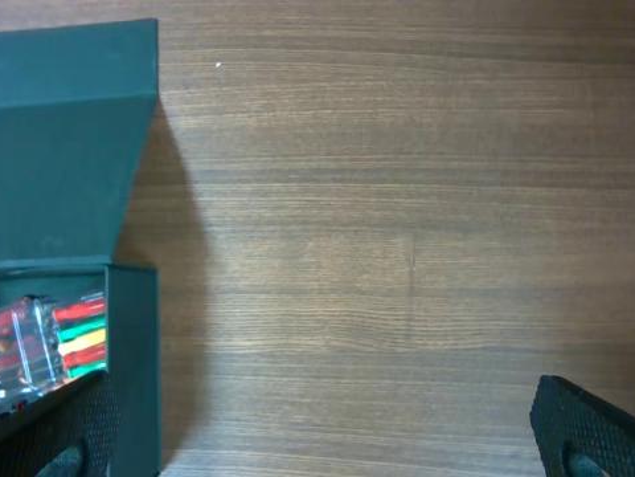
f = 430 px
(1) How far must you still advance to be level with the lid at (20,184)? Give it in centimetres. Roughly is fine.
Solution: 27 centimetres.
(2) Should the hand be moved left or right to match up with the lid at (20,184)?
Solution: Left.
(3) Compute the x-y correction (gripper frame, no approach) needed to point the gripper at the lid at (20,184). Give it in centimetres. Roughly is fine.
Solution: Left 26 centimetres, down 4 centimetres.
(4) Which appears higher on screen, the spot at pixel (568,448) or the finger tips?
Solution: The finger tips.
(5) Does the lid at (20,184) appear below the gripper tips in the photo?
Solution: No.
